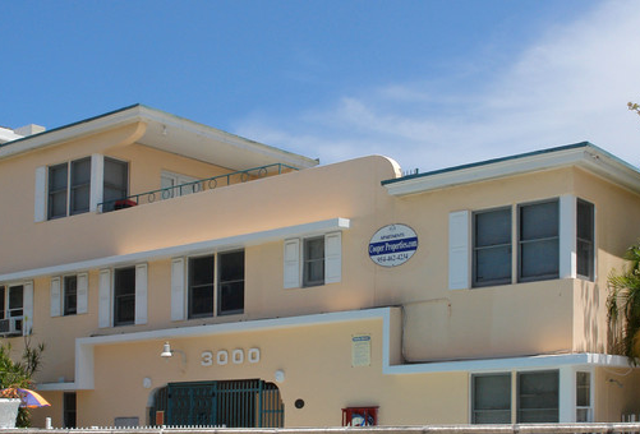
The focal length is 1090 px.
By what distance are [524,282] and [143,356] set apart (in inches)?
366

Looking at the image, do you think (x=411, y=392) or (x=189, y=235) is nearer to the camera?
(x=411, y=392)

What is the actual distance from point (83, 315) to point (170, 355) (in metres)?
3.63

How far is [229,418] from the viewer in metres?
22.2

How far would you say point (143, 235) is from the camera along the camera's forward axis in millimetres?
24379

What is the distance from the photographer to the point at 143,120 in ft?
78.7

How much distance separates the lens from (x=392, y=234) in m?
19.9

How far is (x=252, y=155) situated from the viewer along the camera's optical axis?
2733 centimetres

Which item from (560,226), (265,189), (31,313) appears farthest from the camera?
(31,313)

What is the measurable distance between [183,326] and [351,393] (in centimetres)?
473

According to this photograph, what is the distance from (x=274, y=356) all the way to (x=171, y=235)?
4171 mm

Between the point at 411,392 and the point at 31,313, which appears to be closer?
the point at 411,392

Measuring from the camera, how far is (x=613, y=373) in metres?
18.7

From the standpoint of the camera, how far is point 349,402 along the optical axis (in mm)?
19886

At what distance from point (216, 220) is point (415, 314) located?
567cm

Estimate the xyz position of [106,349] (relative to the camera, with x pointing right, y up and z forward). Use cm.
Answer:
(-480, -298, 2439)

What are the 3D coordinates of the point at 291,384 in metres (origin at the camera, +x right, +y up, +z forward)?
(-0.54, -3.25, 20.94)

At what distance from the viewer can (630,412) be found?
19172mm

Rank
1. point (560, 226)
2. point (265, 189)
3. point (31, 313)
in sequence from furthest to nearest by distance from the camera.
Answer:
point (31, 313) > point (265, 189) > point (560, 226)

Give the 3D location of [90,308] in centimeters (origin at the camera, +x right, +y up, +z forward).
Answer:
(-536, -213, 2527)

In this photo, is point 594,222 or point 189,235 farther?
point 189,235

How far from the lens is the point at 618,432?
11.3 metres

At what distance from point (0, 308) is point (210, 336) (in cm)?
814
